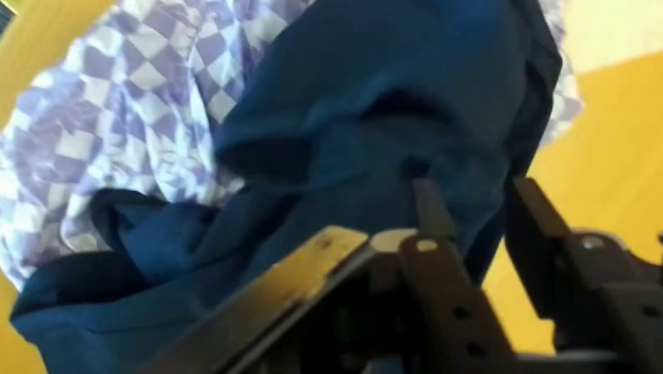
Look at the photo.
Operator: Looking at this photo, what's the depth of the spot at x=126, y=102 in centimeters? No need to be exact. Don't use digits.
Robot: thirty-one centimetres
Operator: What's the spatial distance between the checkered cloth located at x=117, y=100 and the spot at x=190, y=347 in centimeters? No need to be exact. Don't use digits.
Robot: twenty-four centimetres
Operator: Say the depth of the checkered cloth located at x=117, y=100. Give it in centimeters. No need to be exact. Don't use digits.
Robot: thirty-one centimetres
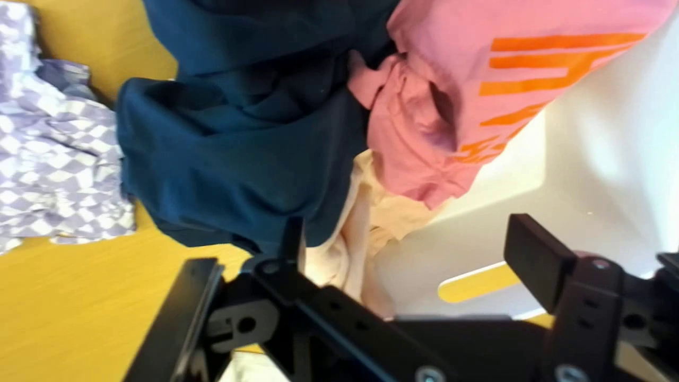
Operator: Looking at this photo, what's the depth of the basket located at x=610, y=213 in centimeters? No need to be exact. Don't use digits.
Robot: thirty-nine centimetres
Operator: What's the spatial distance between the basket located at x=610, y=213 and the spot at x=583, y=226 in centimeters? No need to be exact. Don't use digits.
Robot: three centimetres
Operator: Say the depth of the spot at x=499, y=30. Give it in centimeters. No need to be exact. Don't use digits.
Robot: twenty-five centimetres
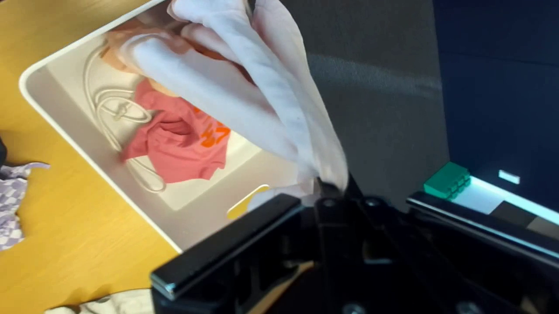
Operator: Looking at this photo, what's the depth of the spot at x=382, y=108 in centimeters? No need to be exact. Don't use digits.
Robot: one hundred eighty-eight centimetres
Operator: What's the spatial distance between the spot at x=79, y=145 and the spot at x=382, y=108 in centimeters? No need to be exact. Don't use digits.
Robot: one hundred seventy-two centimetres
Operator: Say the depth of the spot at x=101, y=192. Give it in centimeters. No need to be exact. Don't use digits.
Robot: fifty-nine centimetres
